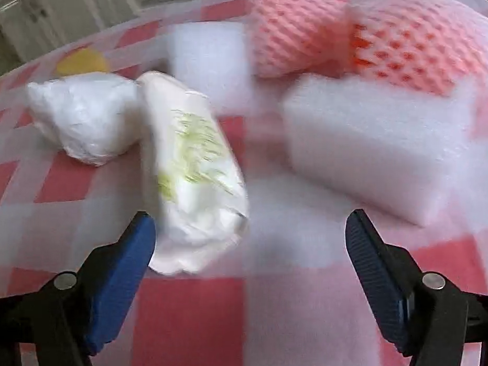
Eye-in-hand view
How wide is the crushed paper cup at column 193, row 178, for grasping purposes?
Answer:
About 1.8 inches.
